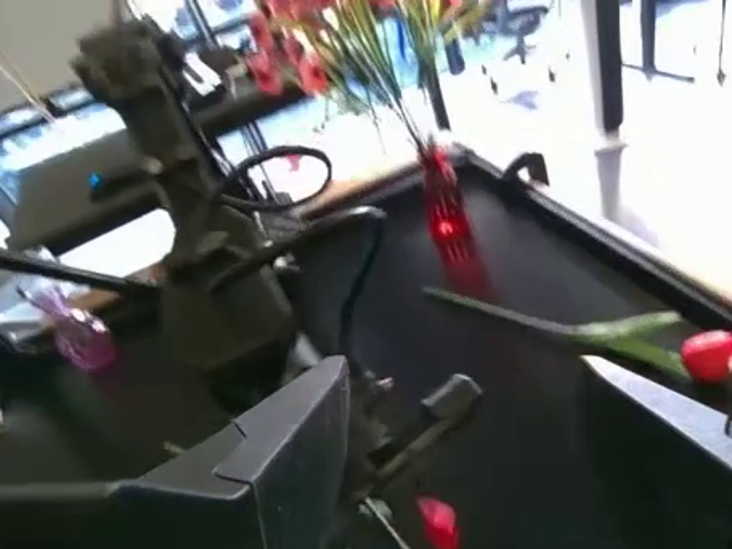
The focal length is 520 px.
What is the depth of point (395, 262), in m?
0.69
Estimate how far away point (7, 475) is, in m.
0.57
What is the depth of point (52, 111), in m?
2.56
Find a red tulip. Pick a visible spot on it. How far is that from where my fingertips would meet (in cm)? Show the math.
Where the fingertips would meet: at (473, 379), depth ≈ 10.9 cm
Red tulip: at (711, 347), depth ≈ 41.0 cm
Forward = object depth - fingertip depth = 41.0 - 10.9 = 30.1 cm
Right of the fingertips ≈ 21.8 cm
Down from the fingertips ≈ 2.6 cm
Total distance = sqrt(forward^2 + right^2 + down^2) = sqrt(30.1^2 + 21.8^2 + 2.6^2) = 37.3 cm
